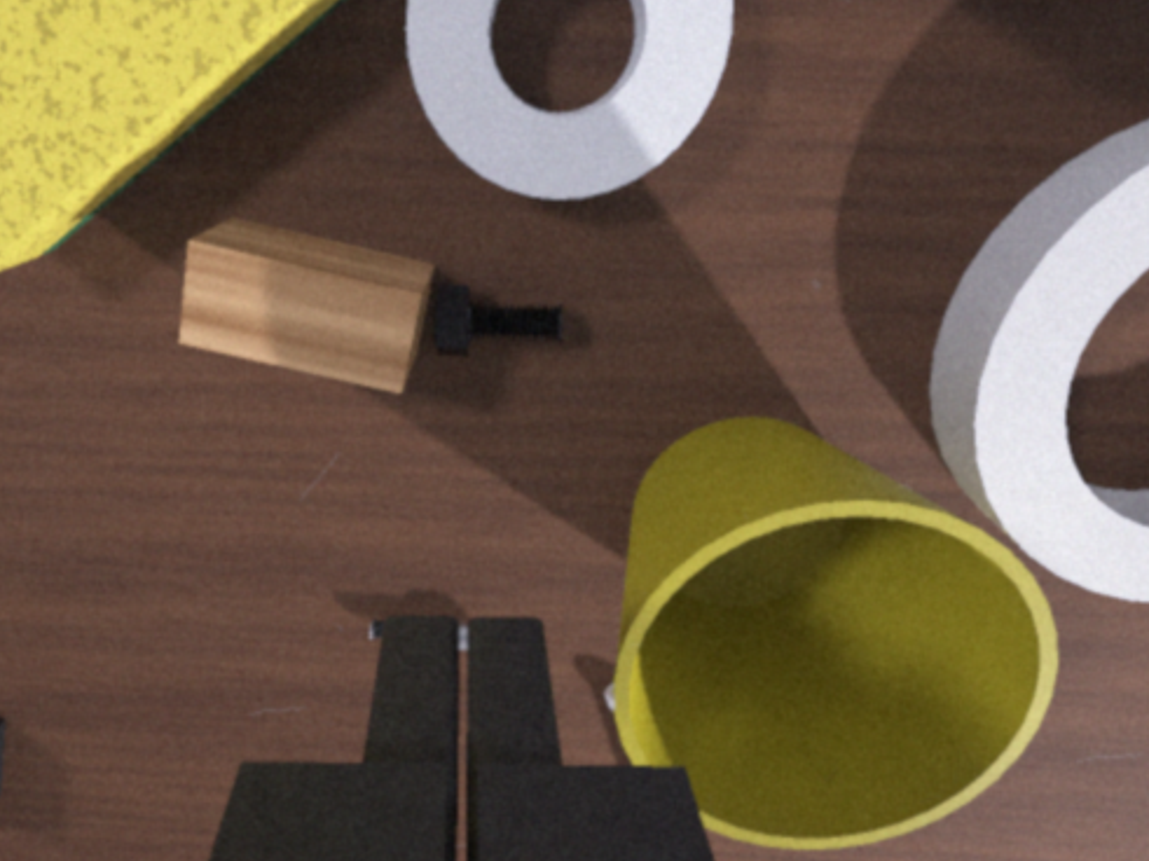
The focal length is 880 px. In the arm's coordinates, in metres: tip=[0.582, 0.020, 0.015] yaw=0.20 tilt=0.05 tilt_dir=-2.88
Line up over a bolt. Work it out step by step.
Bolt: pixel (478, 319)
Spot straight below the gripper: (487, 404)
Offset right in the picture ≈ -0.003 m
Offset up in the picture ≈ 0.026 m
Picture right, in the arm's axes = (cos(yaw), sin(yaw)) = (cos(0.20), sin(0.20)) = (0.980, 0.199)
Picture up, in the arm's axes = (-sin(yaw), cos(yaw)) = (-0.199, 0.980)
Move = offset right × picture right + offset up × picture up = -0.003 × (0.980, 0.199) + 0.026 × (-0.199, 0.980) = (-0.008, 0.025) m
Target = tip + move = (0.582, 0.020) + (-0.008, 0.025) = (0.574, 0.045) m
Length of the move = √((-0.008)² + 0.025²) = 0.026 m
Lined up already (within 0.02 m)? 0.026 ≥ 0.02, so no
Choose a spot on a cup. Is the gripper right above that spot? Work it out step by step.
Cup: pixel (820, 642)
Spot straight below the gripper: (487, 404)
Offset right in the picture ≈ 0.088 m
Offset up in the picture ≈ -0.054 m
Picture right, in the arm's axes = (cos(yaw), sin(yaw)) = (cos(0.20), sin(0.20)) = (0.980, 0.199)
Picture up, in the arm's axes = (-sin(yaw), cos(yaw)) = (-0.199, 0.980)
Move = offset right × picture right + offset up × picture up = 0.088 × (0.980, 0.199) + (-0.054) × (-0.199, 0.980) = (0.097, -0.035) m
Target = tip + move = (0.582, 0.020) + (0.097, -0.035) = (0.679, -0.015) m
Length of the move = √(0.097² + (-0.035)²) = 0.103 m
Lined up (within 0.02 m)? 0.103 ≥ 0.02, so no
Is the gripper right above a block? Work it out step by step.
Block: pixel (305, 302)
Spot straight below the gripper: (487, 404)
Offset right in the picture ≈ -0.039 m
Offset up in the picture ≈ 0.034 m
Picture right, in the arm's axes = (cos(yaw), sin(yaw)) = (cos(0.20), sin(0.20)) = (0.980, 0.199)
Picture up, in the arm's axes = (-sin(yaw), cos(yaw)) = (-0.199, 0.980)
Move = offset right × picture right + offset up × picture up = -0.039 × (0.980, 0.199) + 0.034 × (-0.199, 0.980) = (-0.045, 0.026) m
Target = tip + move = (0.582, 0.020) + (-0.045, 0.026) = (0.537, 0.046) m
Length of the move = √((-0.045)² + 0.026²) = 0.052 m
Lined up (within 0.02 m)? 0.052 ≥ 0.02, so no
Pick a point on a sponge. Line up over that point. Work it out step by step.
Sponge: pixel (45, 43)
Spot straight below the gripper: (487, 404)
Offset right in the picture ≈ -0.090 m
Offset up in the picture ≈ 0.085 m
Picture right, in the arm's axes = (cos(yaw), sin(yaw)) = (cos(0.20), sin(0.20)) = (0.980, 0.199)
Picture up, in the arm's axes = (-sin(yaw), cos(yaw)) = (-0.199, 0.980)
Move = offset right × picture right + offset up × picture up = -0.090 × (0.980, 0.199) + 0.085 × (-0.199, 0.980) = (-0.105, 0.065) m
Target = tip + move = (0.582, 0.020) + (-0.105, 0.065) = (0.477, 0.085) m
Length of the move = √((-0.105)² + 0.065²) = 0.123 m
Lined up already (within 0.02 m)? 0.123 ≥ 0.02, so no
